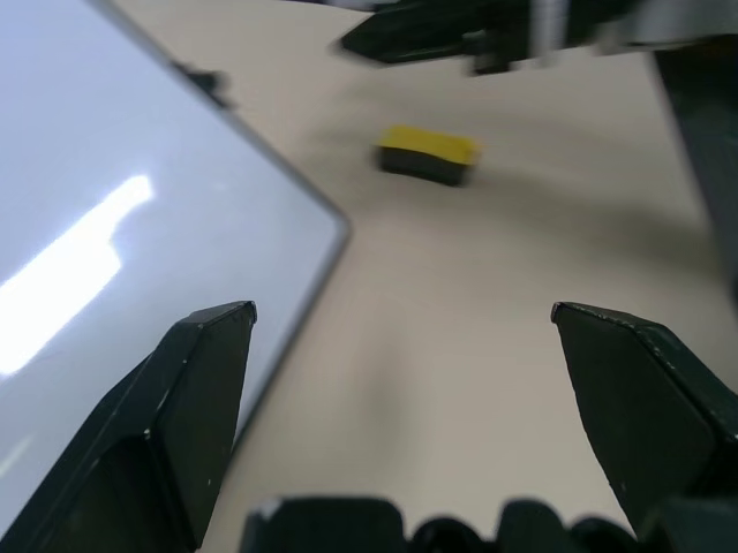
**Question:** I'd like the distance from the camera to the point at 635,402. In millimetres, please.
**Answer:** approximately 74 millimetres

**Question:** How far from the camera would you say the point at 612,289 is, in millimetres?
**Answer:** approximately 250 millimetres

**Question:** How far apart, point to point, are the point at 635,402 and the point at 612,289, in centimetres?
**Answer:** approximately 19.9 centimetres

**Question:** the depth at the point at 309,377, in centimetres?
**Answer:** approximately 21.7 centimetres

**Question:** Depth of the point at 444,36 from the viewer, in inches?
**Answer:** approximately 8.5 inches

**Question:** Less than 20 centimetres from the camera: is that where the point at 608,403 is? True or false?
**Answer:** true

